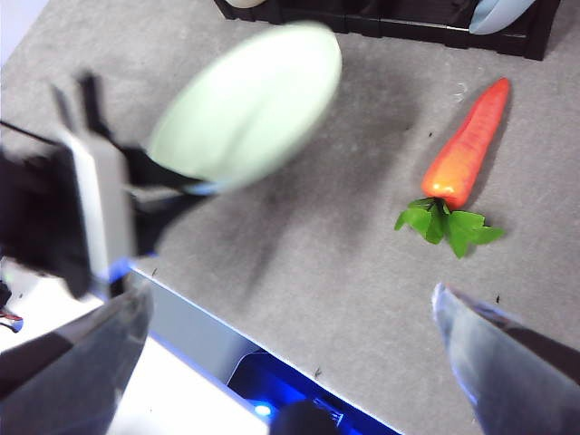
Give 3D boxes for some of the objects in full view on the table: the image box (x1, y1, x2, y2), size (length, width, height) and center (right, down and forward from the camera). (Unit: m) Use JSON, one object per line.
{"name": "orange toy carrot", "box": [395, 78, 510, 257], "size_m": [0.167, 0.070, 0.045], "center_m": [0.165, -0.046, 0.345]}

